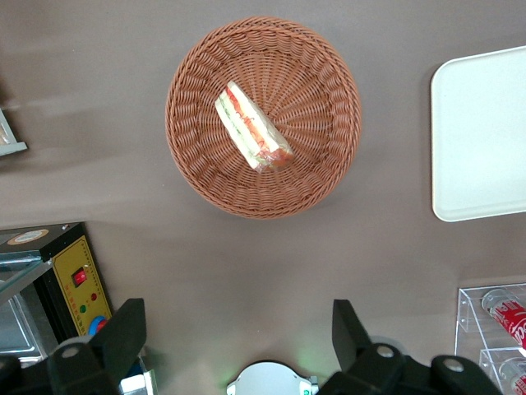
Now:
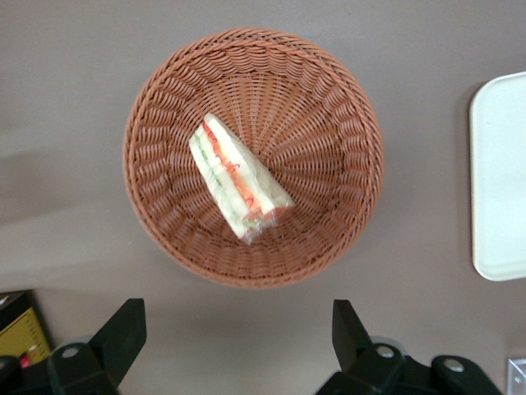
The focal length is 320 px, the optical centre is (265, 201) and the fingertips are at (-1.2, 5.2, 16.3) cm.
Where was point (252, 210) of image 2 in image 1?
[263, 149]
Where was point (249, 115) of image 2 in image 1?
[261, 84]
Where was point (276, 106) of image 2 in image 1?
[282, 77]
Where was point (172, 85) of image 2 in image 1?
[204, 59]
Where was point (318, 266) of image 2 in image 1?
[310, 202]
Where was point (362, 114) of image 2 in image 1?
[345, 84]
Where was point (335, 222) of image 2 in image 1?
[324, 169]
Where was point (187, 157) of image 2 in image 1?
[212, 116]
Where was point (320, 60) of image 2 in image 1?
[315, 42]
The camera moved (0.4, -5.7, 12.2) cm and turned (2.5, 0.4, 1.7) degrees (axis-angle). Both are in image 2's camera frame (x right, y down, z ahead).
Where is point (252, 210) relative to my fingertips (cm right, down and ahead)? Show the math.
In image 1: (263, 149)
Lens distortion: small
With the camera's turn undone = (263, 149) rotated by (-2.5, -0.4, -1.7) degrees = (259, 163)
Disparity in y = 163 - 210 = -47 px
Pixels from centre = 163 - 201 = -38 px
Depth = (focal length * move down - pixels from centre * move ahead) / disparity = (320 * (-5.7) - (-38) * 12.2) / (-47) = (-1824 - (-463.6)) / (-47) = -1360.4 / (-47) = 28.9 cm
Right of the camera = (x - centre x) * depth / focal length = (252 - 265) * 28.9 / 320 = -1.2 cm
Down from the camera = (y - centre y) * depth / focal length = (210 - 201) * 28.9 / 320 = 0.8 cm
Offset = (right, down, depth) - fingertips = (-1.2, 0.8, 28.9) - (-1.2, 5.2, 16.3) = (0.0, -4.4, 12.6) cm
Between the fingers? no
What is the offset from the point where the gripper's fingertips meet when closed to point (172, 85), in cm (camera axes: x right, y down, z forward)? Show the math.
In image 1: (204, 59)
Lens distortion: small
With the camera's turn undone = (204, 59) rotated by (-2.5, -0.4, -1.7) degrees = (199, 77)
Disparity in x = 199 - 172 = 27 px
Pixels from centre = 199 - 265 = -66 px
Depth = (focal length * move right - pixels from centre * move ahead) / disparity = (320 * 0.4 - (-66) * 12.2) / 27 = (128 - (-805.2)) / 27 = 933.2 / 27 = 34.6 cm
Right of the camera = (x - centre x) * depth / focal length = (172 - 265) * 34.6 / 320 = -10.1 cm
Down from the camera = (y - centre y) * depth / focal length = (85 - 201) * 34.6 / 320 = -12.5 cm
Offset = (right, down, depth) - fingertips = (-10.1, -12.5, 34.6) - (-1.2, 5.2, 16.3) = (-8.9, -17.7, 18.3) cm
Between the fingers? no
